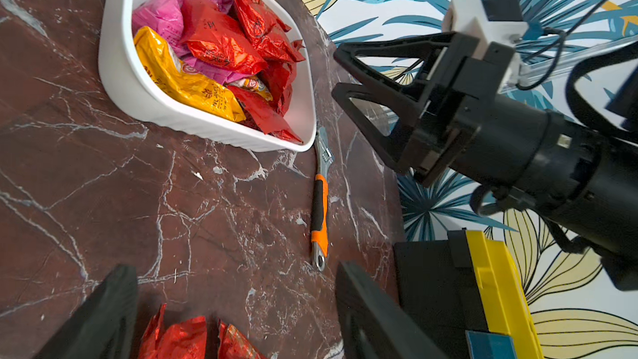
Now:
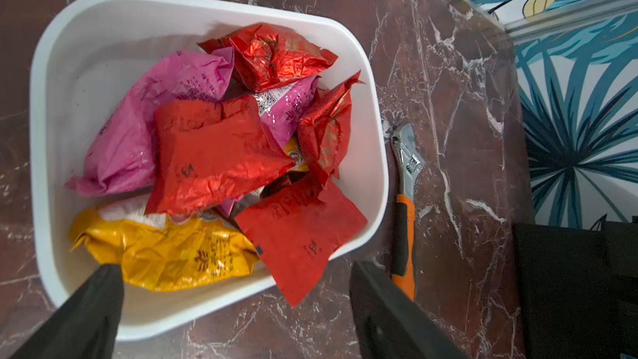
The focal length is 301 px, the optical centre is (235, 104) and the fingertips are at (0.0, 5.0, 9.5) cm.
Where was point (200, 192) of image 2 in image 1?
[217, 40]
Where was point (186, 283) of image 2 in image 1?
[197, 98]
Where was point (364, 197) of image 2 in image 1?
[300, 132]
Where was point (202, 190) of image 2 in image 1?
[218, 40]
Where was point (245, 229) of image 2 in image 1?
[234, 92]
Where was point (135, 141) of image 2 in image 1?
[175, 5]
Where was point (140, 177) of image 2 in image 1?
[174, 28]
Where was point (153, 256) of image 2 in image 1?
[174, 80]
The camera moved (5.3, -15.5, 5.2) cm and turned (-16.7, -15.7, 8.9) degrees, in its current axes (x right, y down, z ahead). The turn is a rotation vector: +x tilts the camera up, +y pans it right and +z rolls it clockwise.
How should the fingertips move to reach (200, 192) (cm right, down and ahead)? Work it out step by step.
Match in image 1: (217, 40)
Lens distortion: small
With the camera's turn undone = (217, 40) rotated by (16.7, 15.7, -8.9) degrees = (285, -66)
Shift in y = -66 - 192 = -258 px
Pixels from centre = -66 - 104 = -170 px
Depth = (focal length · move down - pixels from centre · move ahead) / shift = (301 · (-15.5) - (-170) · 5.2) / (-258) = (-4665.5 - (-884)) / (-258) = -3781.5 / (-258) = 14.7 cm
Right of the camera ≈ -1.7 cm
Down from the camera ≈ 4.0 cm
Offset = (right, down, depth) - fingertips = (-1.7, 4.0, 14.7) - (0.0, 5.0, 9.5) = (-1.7, -1.0, 5.2) cm
Between the fingers? no
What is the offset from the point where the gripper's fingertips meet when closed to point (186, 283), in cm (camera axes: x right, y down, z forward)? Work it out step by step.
Match in image 1: (197, 98)
Lens distortion: small
With the camera's turn undone = (197, 98) rotated by (16.7, 15.7, -8.9) degrees = (273, 7)
Shift in y = 7 - 283 = -276 px
Pixels from centre = 7 - 104 = -97 px
Depth = (focal length · move down - pixels from centre · move ahead) / shift = (301 · (-15.5) - (-97) · 5.2) / (-276) = (-4665.5 - (-504.4)) / (-276) = -4161.1 / (-276) = 15.1 cm
Right of the camera ≈ -2.5 cm
Down from the camera ≈ 8.4 cm
Offset = (right, down, depth) - fingertips = (-2.5, 8.4, 15.1) - (0.0, 5.0, 9.5) = (-2.5, 3.4, 5.6) cm
Between the fingers? no
